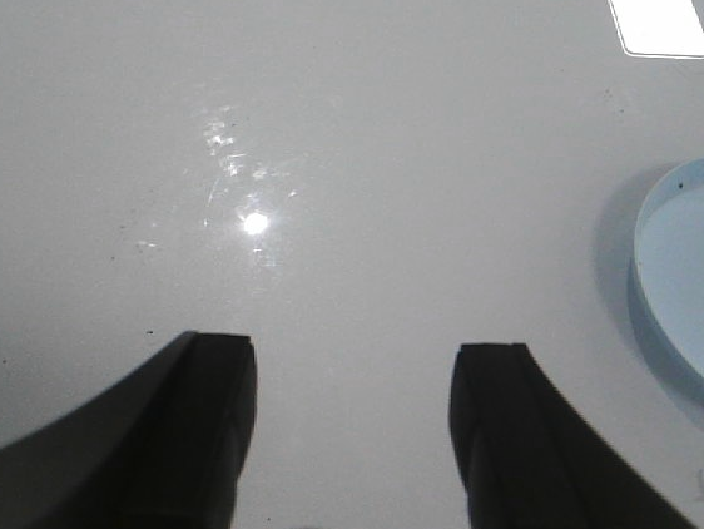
<question>what is distance of the surface at (77, 147) to the camera
No need to be exact.</question>
<answer>Close to 396 mm.</answer>
<question>The surface at (115, 122) vs the surface at (460, 13): is the first one nearer the camera? Yes or no?</question>
<answer>Yes.</answer>
<question>Depth check: which is nearer the camera, the surface at (684, 16) or the surface at (277, 322)?</question>
<answer>the surface at (277, 322)</answer>
